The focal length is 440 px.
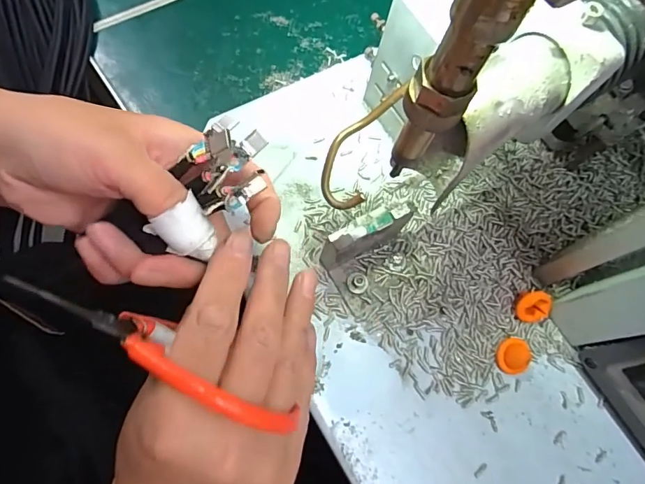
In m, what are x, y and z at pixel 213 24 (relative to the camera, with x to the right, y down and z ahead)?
(-0.081, -0.161, 0.328)

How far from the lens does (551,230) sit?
28.1 cm

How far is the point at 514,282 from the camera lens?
0.876 ft

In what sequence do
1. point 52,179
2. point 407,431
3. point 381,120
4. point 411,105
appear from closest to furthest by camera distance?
1. point 411,105
2. point 52,179
3. point 407,431
4. point 381,120

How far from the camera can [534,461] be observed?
0.237 m

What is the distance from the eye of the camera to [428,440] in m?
0.234

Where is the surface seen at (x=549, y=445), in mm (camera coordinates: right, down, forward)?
(124, 111, 241)

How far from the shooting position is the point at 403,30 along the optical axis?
0.766ft

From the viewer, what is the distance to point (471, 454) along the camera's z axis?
234mm

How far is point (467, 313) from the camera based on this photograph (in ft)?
0.847

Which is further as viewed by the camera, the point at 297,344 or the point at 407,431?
the point at 407,431

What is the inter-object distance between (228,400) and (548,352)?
196mm

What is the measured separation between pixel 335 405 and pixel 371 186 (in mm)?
134

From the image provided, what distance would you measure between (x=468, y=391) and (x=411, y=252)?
3.31 inches

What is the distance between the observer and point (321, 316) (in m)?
0.248

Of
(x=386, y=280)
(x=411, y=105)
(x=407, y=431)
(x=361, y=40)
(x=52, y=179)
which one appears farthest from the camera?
(x=361, y=40)

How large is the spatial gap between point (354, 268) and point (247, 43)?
19.0 centimetres

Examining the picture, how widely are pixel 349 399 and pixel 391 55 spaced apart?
0.193m

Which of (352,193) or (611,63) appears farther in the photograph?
(352,193)

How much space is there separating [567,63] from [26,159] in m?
0.209

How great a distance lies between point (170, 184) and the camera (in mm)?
179

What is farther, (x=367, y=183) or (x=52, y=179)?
(x=367, y=183)

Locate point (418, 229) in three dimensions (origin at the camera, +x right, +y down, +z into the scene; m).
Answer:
(0.060, -0.008, 0.273)
